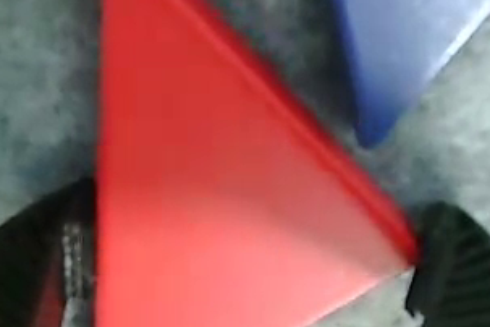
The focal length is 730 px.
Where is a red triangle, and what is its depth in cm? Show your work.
Location: (241, 229)
Opposite edges: (97, 176), (369, 180)
Span in the image = √((369 - 97)² + (180 - 176)²) = 272 px
True span ≈ 3.7 cm
Distance = focal length · true span / span in the image = 730 · 3.7 / 272 = 9.9 cm
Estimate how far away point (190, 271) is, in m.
0.11
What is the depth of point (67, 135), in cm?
10.9
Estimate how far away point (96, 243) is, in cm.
10.9
